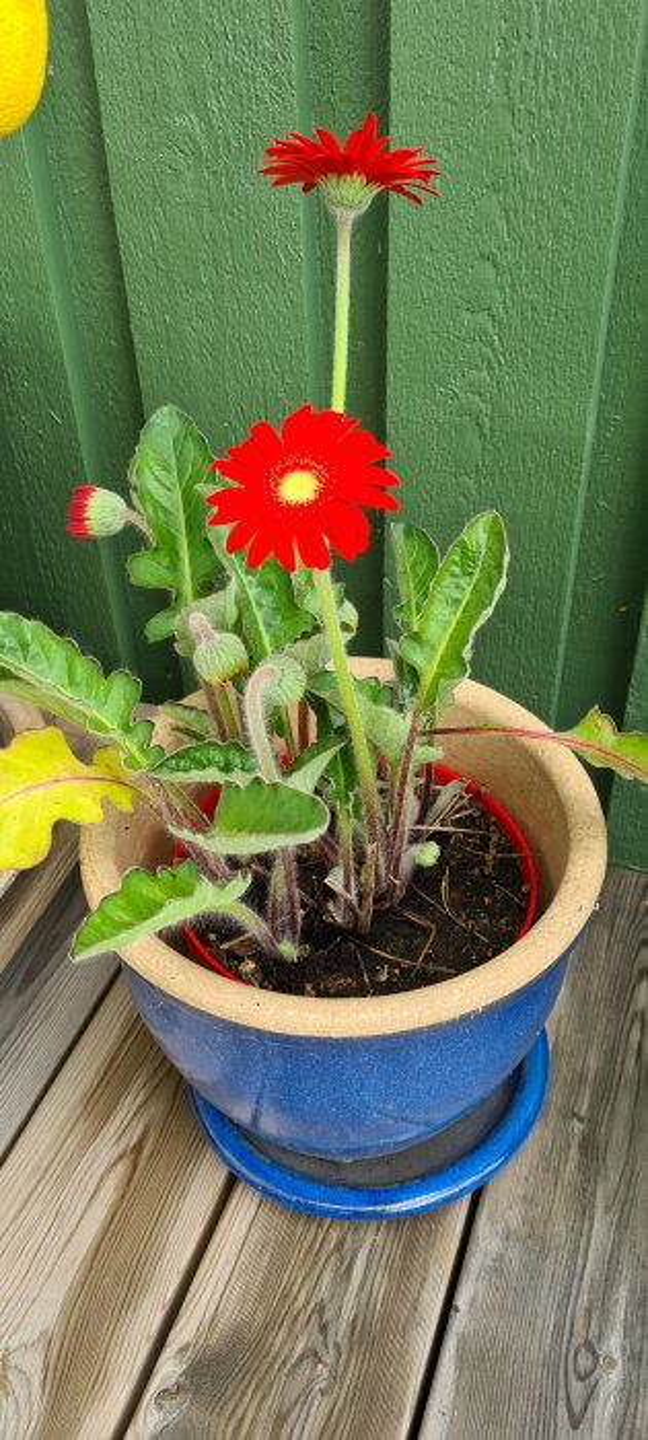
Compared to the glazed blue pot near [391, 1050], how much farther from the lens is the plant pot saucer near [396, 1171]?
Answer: roughly 15.7 cm
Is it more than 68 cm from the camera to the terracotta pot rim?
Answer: yes
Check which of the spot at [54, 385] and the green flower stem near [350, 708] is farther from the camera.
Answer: the spot at [54, 385]
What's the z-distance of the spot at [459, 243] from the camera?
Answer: roughly 108.2 cm
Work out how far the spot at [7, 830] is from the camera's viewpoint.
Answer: roughly 93.7 cm
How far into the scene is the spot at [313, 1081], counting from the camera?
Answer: roughly 93.3 cm
